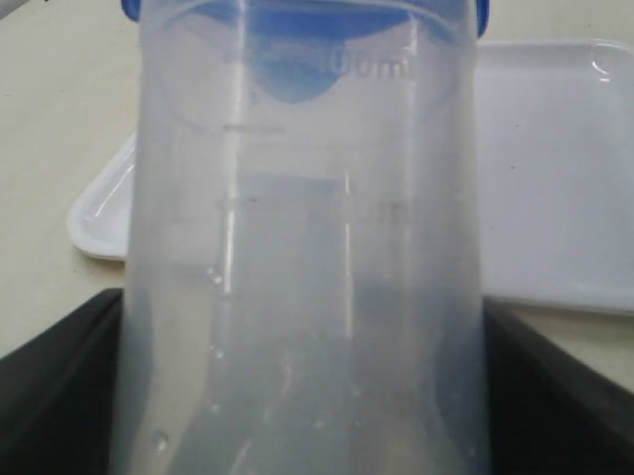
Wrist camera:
Looking at the surface at (587, 7) and the surface at (505, 149), what sits nearer the lens is the surface at (505, 149).
Measured from the camera, the surface at (126, 207) is 0.27 m away.
The surface at (608, 234) and the surface at (505, 149) sit about 0.06 m from each other.
In camera coordinates, the surface at (85, 255) has a depth of 0.25 m.
